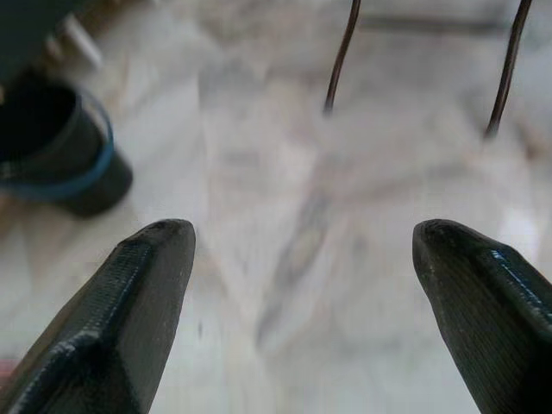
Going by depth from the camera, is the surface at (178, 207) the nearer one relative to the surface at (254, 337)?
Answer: No.
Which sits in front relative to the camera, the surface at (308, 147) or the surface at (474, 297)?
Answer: The surface at (474, 297).
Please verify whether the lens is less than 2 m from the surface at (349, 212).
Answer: Yes.
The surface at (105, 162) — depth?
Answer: Roughly 0.90 m.
